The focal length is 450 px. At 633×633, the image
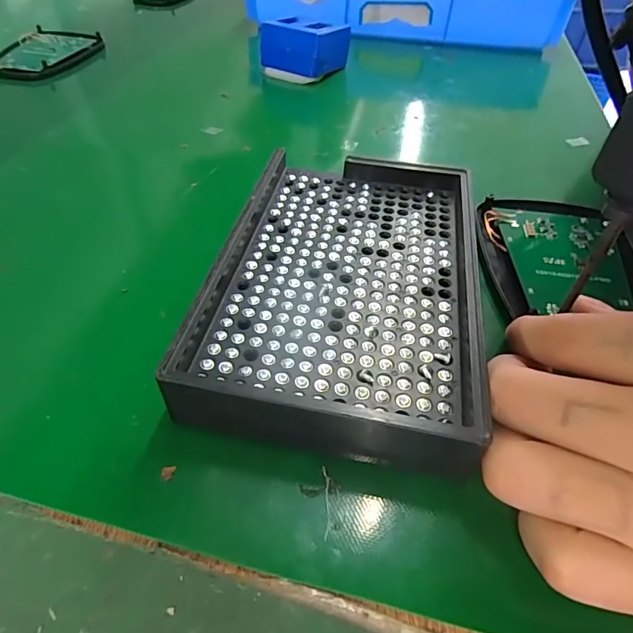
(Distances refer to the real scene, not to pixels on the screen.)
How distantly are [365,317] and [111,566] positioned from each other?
10.1 cm

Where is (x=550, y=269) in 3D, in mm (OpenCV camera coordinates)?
(96, -19, 186)

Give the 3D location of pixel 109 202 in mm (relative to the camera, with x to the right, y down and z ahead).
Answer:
(-504, -276, 1065)

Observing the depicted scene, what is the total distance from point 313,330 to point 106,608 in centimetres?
9.2

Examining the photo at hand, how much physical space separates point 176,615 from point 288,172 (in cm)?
18.0

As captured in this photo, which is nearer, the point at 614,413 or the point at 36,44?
the point at 614,413

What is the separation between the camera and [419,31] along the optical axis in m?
0.400

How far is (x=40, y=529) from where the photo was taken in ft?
0.380

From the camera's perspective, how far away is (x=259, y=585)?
0.111 metres

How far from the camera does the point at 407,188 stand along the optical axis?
20.9cm

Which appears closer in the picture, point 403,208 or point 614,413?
point 614,413

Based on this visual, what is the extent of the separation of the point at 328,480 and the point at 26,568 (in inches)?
3.13

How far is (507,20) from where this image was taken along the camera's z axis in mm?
383

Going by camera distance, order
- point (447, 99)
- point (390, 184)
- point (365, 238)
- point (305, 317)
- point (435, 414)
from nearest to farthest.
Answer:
1. point (435, 414)
2. point (305, 317)
3. point (365, 238)
4. point (390, 184)
5. point (447, 99)

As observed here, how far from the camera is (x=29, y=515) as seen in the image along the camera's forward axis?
0.118 meters

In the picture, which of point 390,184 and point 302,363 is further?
point 390,184

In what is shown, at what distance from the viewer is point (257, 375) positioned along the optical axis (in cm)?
13.5

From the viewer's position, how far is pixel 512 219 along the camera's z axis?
0.207m

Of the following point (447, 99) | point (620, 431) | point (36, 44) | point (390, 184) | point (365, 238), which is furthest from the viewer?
point (447, 99)

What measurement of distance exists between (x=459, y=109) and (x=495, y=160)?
0.192ft

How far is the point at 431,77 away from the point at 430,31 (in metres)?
0.037

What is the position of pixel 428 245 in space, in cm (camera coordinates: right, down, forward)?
(4.5, -2.9, 18.2)

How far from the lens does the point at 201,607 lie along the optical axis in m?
0.106
